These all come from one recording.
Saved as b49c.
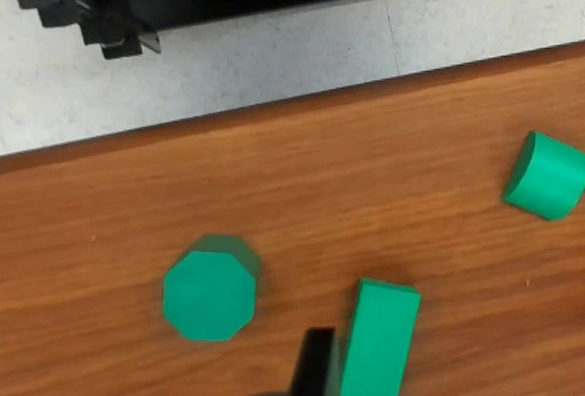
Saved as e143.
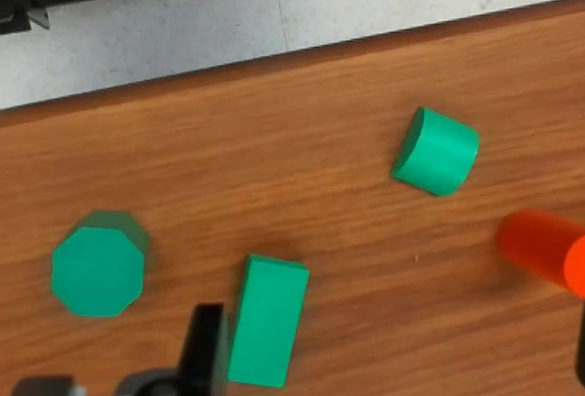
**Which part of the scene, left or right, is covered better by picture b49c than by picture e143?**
left

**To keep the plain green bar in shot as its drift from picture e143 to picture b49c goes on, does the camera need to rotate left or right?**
right

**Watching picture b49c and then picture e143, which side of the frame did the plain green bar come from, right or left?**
right

